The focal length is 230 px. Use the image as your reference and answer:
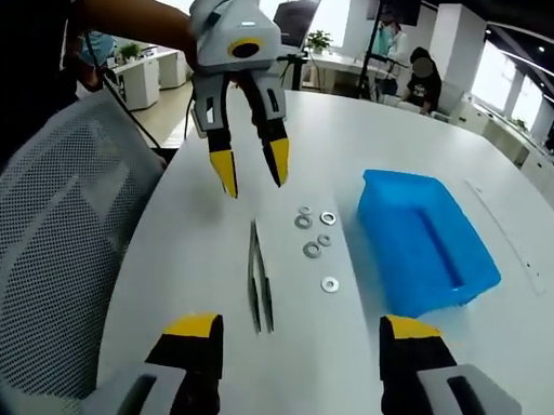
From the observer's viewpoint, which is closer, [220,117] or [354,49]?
[220,117]

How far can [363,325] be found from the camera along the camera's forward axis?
16.6cm

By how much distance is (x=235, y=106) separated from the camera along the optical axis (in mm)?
532

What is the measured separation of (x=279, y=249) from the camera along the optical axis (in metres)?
0.225

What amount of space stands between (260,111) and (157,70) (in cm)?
362.3

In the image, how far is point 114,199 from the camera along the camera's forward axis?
230mm

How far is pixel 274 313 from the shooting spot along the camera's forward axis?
0.573ft

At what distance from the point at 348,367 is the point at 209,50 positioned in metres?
0.282

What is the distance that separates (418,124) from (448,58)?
373.3 cm

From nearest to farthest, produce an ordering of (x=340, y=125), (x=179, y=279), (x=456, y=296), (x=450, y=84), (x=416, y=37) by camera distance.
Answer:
1. (x=456, y=296)
2. (x=179, y=279)
3. (x=340, y=125)
4. (x=450, y=84)
5. (x=416, y=37)

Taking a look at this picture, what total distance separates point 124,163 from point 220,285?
0.205m

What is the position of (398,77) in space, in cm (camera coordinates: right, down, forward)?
(120.0, -136.8, 183.2)

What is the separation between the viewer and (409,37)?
8.964ft

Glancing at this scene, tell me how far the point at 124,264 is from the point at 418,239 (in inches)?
13.16

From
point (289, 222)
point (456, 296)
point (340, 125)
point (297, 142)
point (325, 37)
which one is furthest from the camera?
point (325, 37)

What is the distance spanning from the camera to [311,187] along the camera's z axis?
302 mm

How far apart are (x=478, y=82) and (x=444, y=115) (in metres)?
2.717

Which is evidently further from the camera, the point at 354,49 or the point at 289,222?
the point at 354,49

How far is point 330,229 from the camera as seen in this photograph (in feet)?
0.813

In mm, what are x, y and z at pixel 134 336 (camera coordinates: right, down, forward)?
(-125, 106, 143)

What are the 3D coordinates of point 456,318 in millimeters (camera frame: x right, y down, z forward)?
(182, 115, 161)

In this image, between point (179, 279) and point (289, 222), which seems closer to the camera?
point (179, 279)

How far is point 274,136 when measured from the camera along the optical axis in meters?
0.219
